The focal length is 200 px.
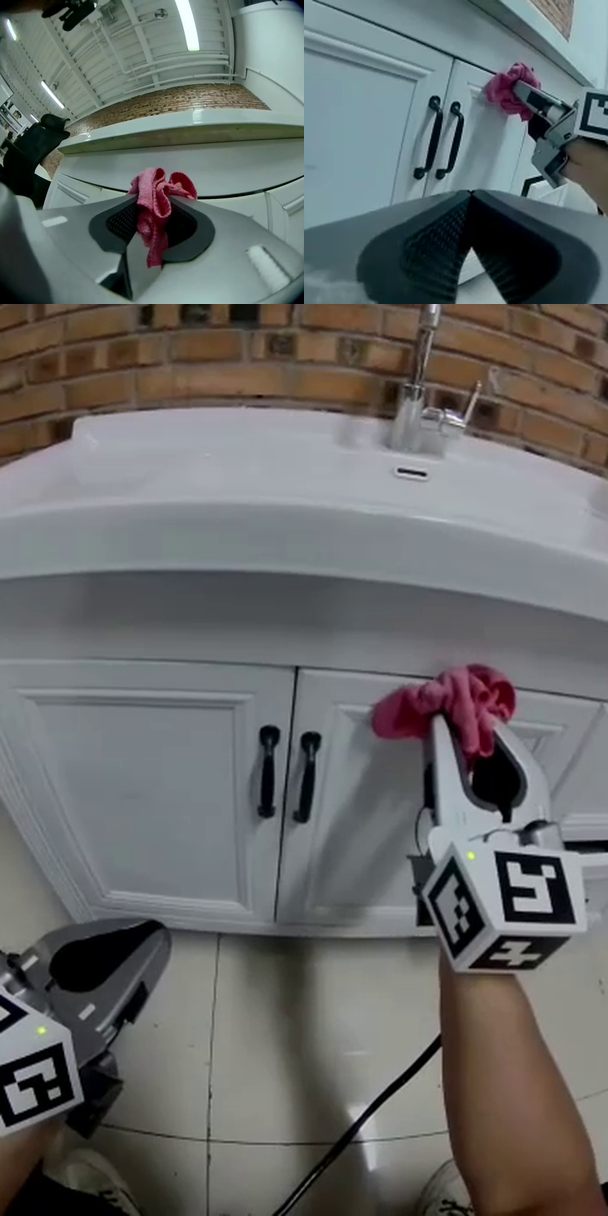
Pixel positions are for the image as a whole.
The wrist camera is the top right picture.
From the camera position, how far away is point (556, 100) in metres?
0.26

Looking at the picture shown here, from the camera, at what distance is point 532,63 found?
15.03 inches

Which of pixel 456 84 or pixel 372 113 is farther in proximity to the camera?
pixel 456 84

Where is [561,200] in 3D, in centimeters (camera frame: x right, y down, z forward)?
(37.3, 18.9, 69.0)

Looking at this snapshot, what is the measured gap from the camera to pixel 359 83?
20.4 centimetres

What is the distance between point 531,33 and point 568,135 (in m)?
0.21

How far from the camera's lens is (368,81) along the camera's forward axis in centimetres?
21.0

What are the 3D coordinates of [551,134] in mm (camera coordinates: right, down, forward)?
(135, -20, 269)

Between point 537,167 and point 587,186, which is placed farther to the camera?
point 537,167

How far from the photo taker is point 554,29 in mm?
334

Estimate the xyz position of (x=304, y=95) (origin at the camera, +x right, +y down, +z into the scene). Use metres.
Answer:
(-0.159, -0.049, 0.174)

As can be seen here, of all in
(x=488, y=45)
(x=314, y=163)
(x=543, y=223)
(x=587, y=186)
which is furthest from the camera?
(x=488, y=45)

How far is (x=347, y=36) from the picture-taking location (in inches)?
6.74

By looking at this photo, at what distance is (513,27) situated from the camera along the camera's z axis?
0.988 ft

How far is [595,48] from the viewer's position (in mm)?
1298

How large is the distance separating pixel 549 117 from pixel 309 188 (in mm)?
330

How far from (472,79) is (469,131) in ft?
0.29

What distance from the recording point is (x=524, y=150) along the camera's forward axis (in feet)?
1.53

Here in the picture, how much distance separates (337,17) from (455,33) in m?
0.16

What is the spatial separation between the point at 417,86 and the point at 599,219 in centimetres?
23.6

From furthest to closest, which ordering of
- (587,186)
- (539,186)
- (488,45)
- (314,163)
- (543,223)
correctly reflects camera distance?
(539,186) → (488,45) → (587,186) → (314,163) → (543,223)

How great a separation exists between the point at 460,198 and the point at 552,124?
227mm

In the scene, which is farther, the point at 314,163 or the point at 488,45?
the point at 488,45
